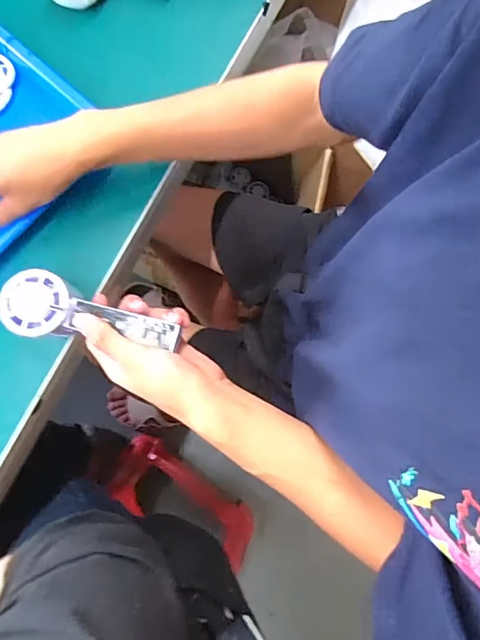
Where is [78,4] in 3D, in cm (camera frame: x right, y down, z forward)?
(-17.8, -34.9, 46.3)

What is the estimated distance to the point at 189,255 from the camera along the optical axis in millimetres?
747

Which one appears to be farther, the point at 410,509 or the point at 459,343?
the point at 410,509

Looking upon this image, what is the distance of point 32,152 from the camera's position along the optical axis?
0.369m

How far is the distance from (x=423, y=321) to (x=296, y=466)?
0.581 feet

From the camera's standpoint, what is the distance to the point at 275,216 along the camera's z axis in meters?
0.636

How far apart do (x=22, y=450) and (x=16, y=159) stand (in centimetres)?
26.0

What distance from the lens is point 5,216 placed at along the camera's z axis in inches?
15.57

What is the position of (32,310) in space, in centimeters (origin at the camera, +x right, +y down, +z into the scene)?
(-17.4, -1.1, 38.6)

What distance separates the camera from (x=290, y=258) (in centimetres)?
59.6

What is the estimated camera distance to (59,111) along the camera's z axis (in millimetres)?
442

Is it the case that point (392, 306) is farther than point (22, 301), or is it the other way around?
point (22, 301)

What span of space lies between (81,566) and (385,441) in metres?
0.209

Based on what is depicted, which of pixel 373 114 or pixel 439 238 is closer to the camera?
pixel 439 238

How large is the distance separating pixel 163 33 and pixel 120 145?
261 mm

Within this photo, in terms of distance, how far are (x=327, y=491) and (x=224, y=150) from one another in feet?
0.990

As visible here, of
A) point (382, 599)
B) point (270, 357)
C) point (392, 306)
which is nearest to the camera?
point (392, 306)

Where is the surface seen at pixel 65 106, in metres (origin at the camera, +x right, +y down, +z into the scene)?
(-0.177, -0.218, 0.439)

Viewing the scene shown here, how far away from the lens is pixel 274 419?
398 millimetres

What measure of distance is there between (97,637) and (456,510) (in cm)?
20.4

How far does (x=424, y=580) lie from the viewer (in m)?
0.313

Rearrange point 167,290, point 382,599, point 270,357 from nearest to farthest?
point 382,599 → point 270,357 → point 167,290

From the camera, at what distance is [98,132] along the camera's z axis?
0.362 meters
